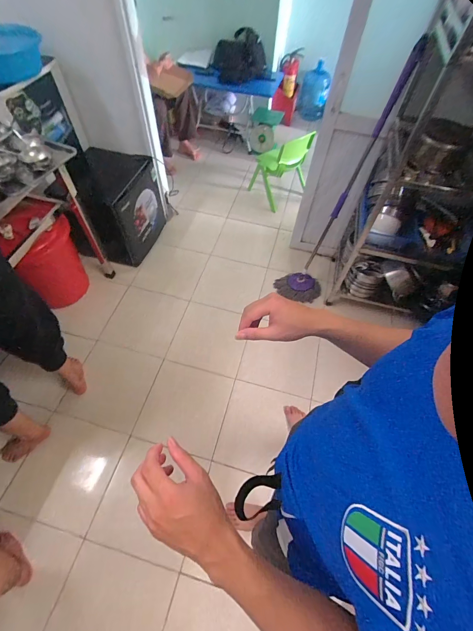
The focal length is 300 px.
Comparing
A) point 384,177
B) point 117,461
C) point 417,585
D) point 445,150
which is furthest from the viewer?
point 384,177

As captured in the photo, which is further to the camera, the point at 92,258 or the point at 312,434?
the point at 92,258

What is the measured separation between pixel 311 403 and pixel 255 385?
289 mm

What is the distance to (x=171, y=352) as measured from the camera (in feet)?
5.278

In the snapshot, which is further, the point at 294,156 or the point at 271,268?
the point at 294,156

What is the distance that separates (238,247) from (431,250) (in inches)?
44.14

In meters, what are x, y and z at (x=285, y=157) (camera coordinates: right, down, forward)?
(0.352, -1.144, 2.140)

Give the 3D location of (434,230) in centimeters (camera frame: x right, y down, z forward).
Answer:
(95.3, -40.9, 142.0)

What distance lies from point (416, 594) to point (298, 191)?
2615 mm

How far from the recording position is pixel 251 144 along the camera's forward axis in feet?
8.265

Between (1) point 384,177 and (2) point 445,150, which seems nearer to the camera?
(2) point 445,150

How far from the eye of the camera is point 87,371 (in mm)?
1494

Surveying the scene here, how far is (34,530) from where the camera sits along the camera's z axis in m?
1.185

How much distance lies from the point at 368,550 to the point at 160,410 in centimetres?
133.6

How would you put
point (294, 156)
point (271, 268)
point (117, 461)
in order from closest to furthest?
point (117, 461), point (271, 268), point (294, 156)

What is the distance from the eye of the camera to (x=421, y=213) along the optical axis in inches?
56.06

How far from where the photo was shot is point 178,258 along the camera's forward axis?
196.6 centimetres

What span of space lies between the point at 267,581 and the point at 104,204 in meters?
1.707

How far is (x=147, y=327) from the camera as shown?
166.1cm

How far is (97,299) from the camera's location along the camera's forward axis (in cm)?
182.4

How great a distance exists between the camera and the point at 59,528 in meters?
1.176

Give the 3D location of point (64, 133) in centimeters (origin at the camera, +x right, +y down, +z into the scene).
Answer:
(-93.6, -98.6, 160.5)

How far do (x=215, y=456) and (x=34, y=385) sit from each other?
91.2 cm
